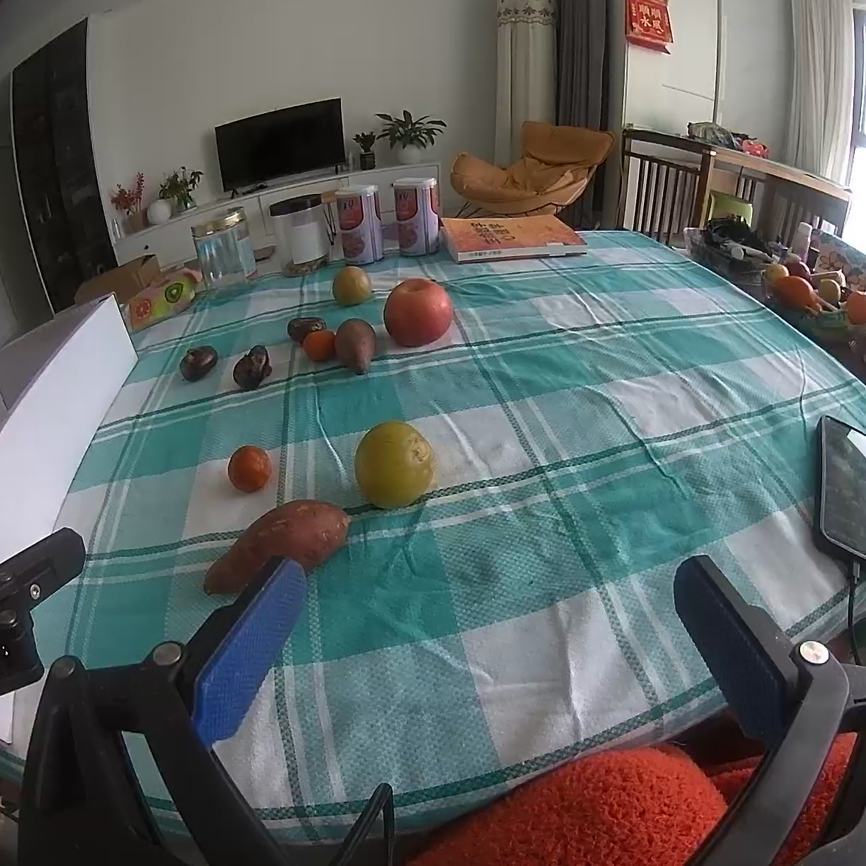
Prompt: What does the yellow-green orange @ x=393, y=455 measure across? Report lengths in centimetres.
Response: 4.7

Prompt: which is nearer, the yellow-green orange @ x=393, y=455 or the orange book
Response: yellow-green orange

